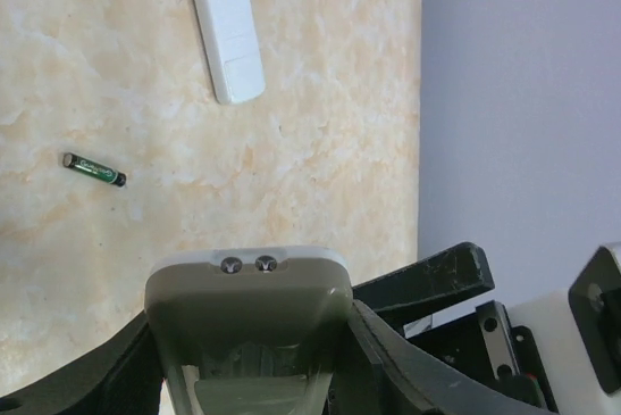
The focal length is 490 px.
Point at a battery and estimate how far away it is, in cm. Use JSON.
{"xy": [77, 163], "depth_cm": 30.7}
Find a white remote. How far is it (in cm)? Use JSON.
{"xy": [220, 40], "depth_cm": 38.5}
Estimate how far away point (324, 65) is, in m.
0.535
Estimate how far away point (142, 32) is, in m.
0.346
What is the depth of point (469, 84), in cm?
76.8
